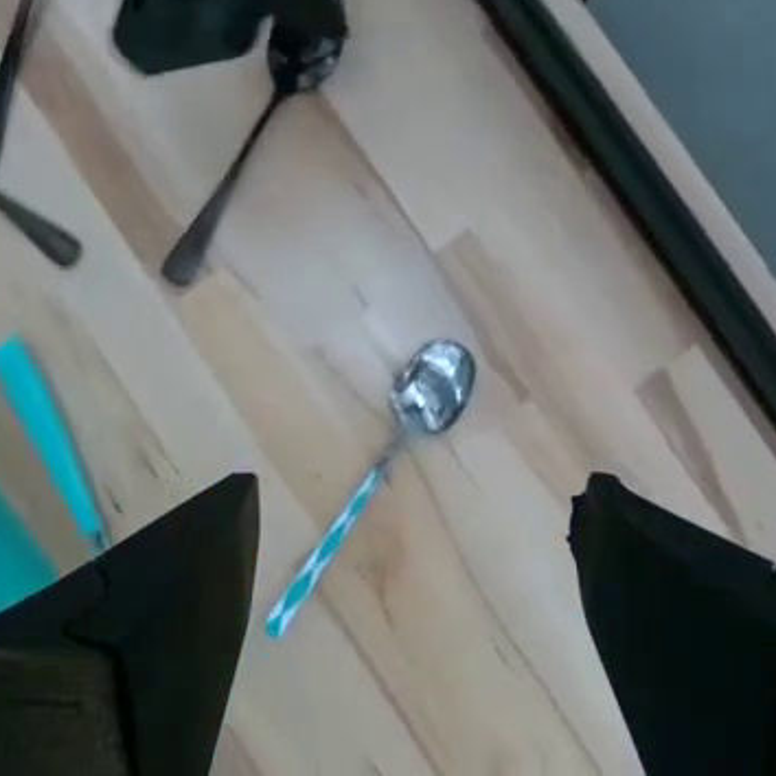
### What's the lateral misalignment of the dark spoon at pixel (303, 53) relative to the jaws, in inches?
1.4 in to the left.

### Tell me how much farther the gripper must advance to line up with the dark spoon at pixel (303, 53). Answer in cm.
About 30.2 cm.

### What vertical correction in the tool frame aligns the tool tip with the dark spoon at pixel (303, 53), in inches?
3.4 in up.

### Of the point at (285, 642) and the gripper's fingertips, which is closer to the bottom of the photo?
The point at (285, 642).

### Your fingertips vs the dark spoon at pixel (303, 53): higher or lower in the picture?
Lower.

